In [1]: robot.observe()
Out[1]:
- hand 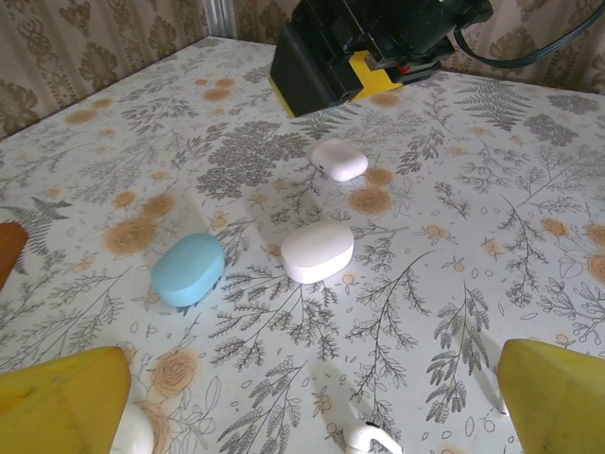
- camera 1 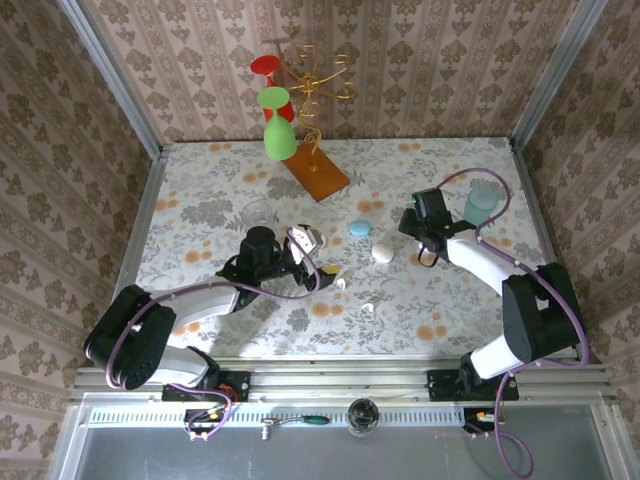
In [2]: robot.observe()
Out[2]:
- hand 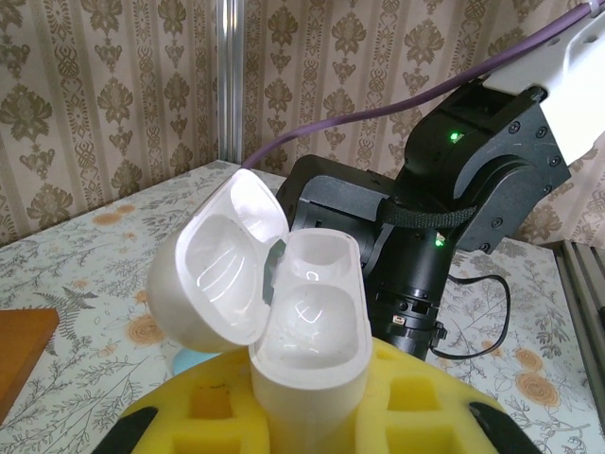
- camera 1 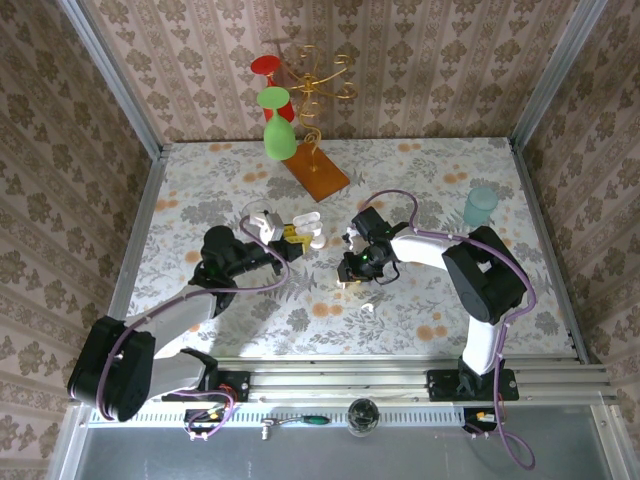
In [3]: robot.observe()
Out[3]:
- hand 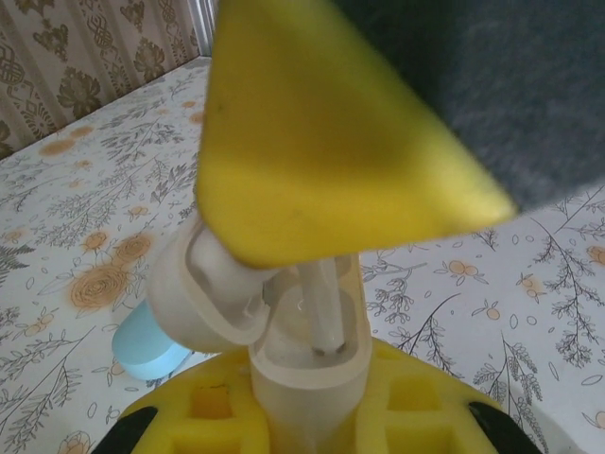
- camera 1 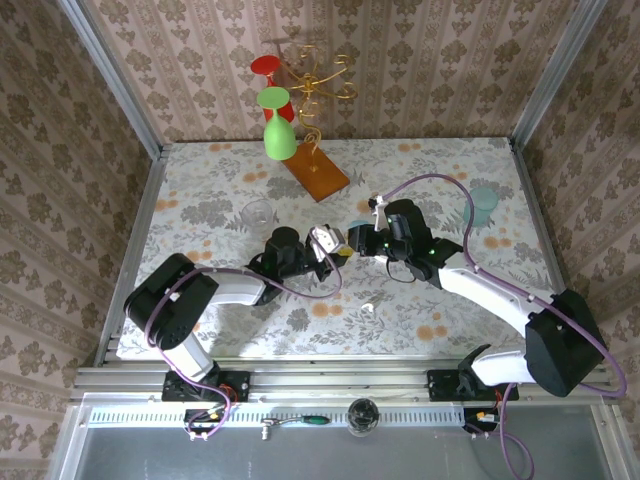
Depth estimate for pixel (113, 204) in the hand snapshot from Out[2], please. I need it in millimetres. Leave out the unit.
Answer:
618
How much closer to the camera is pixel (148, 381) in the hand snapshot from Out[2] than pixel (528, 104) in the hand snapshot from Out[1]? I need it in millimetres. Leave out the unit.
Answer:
154
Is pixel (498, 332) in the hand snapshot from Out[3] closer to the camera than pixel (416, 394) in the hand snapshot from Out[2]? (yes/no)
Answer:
No
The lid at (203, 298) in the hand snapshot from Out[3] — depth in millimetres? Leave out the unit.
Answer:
53
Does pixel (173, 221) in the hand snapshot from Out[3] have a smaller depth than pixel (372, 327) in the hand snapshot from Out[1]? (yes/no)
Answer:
No
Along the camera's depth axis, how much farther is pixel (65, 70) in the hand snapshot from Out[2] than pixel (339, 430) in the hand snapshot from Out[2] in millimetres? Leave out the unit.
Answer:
452
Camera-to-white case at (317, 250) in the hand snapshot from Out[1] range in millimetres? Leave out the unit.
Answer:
276
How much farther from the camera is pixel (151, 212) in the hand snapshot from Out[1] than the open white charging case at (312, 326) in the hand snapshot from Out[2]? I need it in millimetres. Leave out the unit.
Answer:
279
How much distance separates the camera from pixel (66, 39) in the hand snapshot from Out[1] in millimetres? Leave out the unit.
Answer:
500
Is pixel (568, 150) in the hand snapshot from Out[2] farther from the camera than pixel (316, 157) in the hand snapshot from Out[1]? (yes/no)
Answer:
No
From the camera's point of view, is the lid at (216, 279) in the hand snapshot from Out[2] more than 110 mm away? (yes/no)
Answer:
No
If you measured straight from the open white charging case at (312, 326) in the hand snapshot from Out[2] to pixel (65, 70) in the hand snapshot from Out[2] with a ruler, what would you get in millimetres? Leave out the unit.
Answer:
609
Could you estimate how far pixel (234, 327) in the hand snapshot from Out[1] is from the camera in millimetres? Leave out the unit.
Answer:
258
